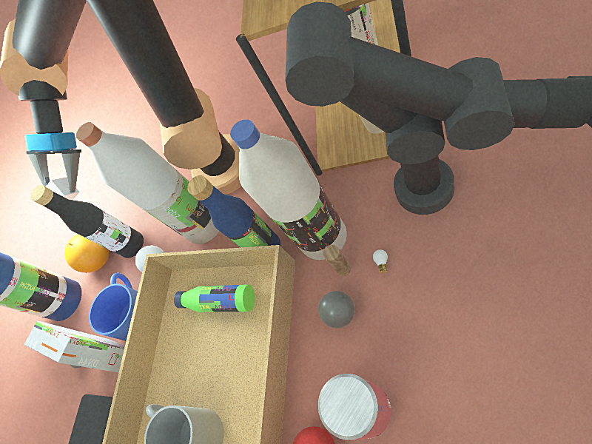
In terms of depth, which comes first from the camera: the ball at pixel x=336, y=309 or the mug at pixel x=113, y=308? Answer: the ball
How far back from the lens is the bottle at pixel x=217, y=298? I need it in m. Answer: about 0.709 meters
How long would a straight line from the ball at pixel x=336, y=309 to the bottle at pixel x=217, y=298 be? I need it in m. Answer: about 0.210 meters
What is the distance between the camera and pixel x=193, y=374? I need it in m. Answer: about 0.715 meters
Report the depth value at pixel x=132, y=50. I need it in m. Answer: about 0.580 meters
Out of pixel x=388, y=33 and pixel x=288, y=428, which is closer in? Answer: pixel x=288, y=428
Which one is more in the foreground, pixel x=31, y=218 or pixel x=582, y=237? Answer: pixel x=582, y=237
Is pixel x=285, y=201 more distant from the camera than 0.2 meters? Answer: yep
